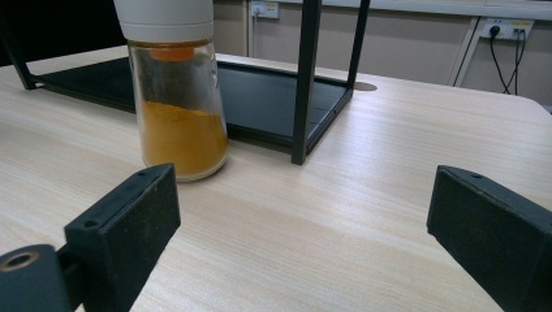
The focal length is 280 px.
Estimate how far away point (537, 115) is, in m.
0.439
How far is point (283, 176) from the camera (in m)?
0.265
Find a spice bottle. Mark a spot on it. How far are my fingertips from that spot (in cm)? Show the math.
Where the fingertips would meet: pixel (298, 172), depth: about 11.2 cm
Spice bottle: pixel (165, 25), depth: about 19.2 cm
Ahead = object depth - fingertip depth = 19.2 - 11.2 = 8.0 cm
Right of the fingertips: about -8.4 cm
Down from the fingertips: about -9.6 cm
Straight-line distance = sqrt(ahead^2 + right^2 + down^2) = sqrt(8.0^2 + (-8.4)^2 + (-9.6)^2) = 15.1 cm
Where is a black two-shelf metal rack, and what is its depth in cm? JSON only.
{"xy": [284, 105], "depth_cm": 37.3}
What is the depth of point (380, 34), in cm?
141.0
